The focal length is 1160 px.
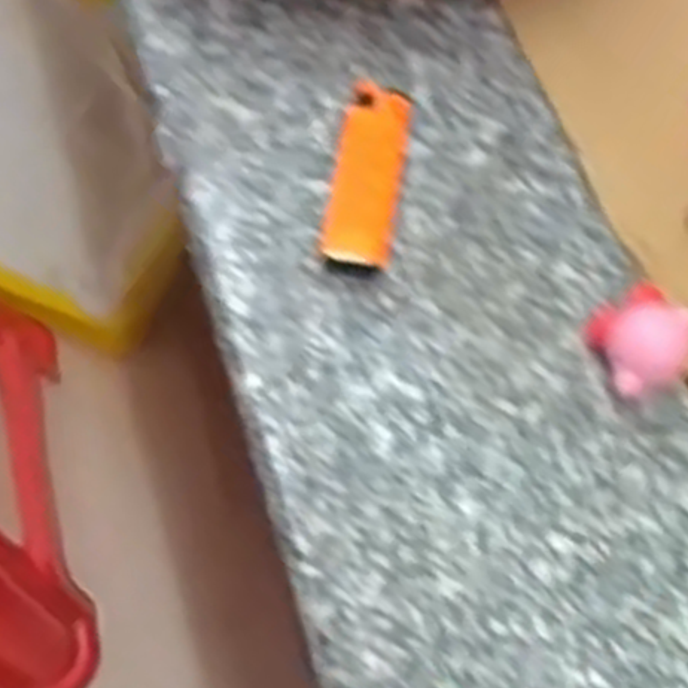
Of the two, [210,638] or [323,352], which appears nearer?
[323,352]

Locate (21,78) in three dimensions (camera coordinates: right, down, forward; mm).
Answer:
(-359, -296, 1314)

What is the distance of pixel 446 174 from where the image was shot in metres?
0.46

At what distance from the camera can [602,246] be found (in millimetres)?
448

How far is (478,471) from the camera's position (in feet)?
1.34

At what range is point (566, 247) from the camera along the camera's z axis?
0.45 metres

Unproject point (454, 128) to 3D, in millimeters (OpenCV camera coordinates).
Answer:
(45, -86, 468)

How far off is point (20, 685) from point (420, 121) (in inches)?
29.50

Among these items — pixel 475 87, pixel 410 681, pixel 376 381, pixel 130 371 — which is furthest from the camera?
pixel 130 371

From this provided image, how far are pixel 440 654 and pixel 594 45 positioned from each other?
0.934 ft

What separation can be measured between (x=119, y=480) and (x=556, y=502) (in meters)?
0.84

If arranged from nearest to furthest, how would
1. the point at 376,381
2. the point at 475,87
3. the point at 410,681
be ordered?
the point at 410,681 → the point at 376,381 → the point at 475,87

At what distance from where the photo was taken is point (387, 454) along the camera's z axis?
411 mm

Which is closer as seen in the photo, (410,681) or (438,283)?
(410,681)

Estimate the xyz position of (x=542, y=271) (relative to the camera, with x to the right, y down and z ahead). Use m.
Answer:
(0.076, -0.028, 0.442)

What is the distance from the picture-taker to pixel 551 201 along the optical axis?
17.87 inches

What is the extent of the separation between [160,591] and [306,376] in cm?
82.9

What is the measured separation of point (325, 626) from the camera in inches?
15.12

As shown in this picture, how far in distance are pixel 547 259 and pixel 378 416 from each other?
0.301 feet

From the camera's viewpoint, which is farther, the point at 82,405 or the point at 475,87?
the point at 82,405

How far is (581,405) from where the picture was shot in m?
0.42

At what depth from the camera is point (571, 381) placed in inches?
16.70

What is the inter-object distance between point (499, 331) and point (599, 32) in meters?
0.17
